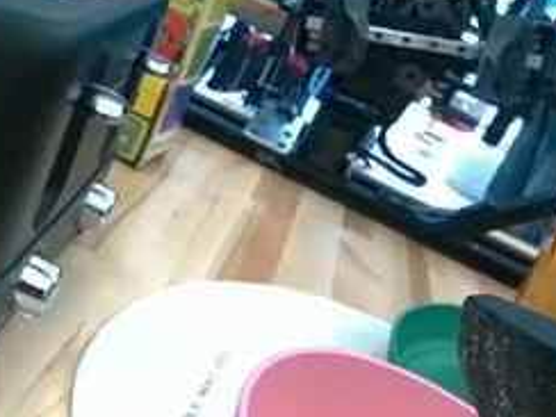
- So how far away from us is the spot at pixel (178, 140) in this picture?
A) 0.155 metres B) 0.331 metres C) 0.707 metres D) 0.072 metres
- C) 0.707 metres
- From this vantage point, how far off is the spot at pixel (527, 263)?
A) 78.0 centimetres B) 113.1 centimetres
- A) 78.0 centimetres
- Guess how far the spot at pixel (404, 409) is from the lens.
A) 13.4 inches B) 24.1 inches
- A) 13.4 inches
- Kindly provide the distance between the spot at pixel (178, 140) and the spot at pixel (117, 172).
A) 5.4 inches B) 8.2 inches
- A) 5.4 inches
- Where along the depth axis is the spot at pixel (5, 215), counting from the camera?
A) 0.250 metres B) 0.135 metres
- A) 0.250 metres
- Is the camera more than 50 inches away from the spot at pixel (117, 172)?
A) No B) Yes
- A) No
